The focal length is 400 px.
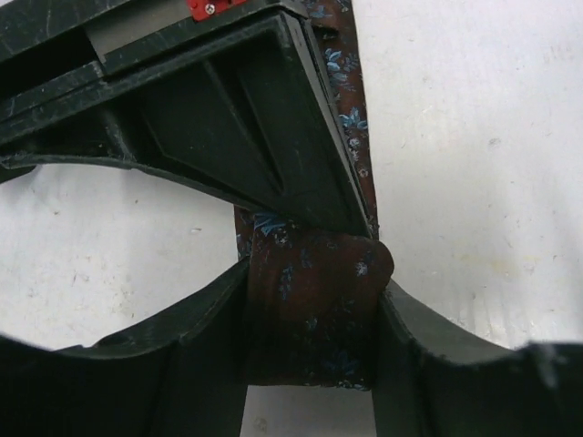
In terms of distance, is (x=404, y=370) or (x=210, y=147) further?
(x=210, y=147)

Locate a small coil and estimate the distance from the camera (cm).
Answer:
[313,314], 11.6 cm

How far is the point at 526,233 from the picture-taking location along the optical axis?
146 mm

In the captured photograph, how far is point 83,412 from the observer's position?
5.1cm

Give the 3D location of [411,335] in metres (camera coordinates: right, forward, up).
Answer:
(0.024, 0.076, -0.023)

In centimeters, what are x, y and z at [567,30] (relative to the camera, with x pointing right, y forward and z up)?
(12.7, 17.0, 8.7)

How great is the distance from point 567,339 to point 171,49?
159mm

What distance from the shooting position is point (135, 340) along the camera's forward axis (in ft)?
0.249

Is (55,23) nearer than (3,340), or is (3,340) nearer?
(3,340)

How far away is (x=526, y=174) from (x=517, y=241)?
1.15 inches

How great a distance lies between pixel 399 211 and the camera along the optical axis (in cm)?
15.9

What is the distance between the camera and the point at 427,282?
148mm

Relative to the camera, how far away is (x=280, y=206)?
0.131 metres

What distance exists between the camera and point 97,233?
180 millimetres

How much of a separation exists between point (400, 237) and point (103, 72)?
0.375 ft

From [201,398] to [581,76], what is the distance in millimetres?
194

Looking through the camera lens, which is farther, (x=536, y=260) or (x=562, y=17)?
(x=562, y=17)

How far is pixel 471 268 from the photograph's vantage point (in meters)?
0.147
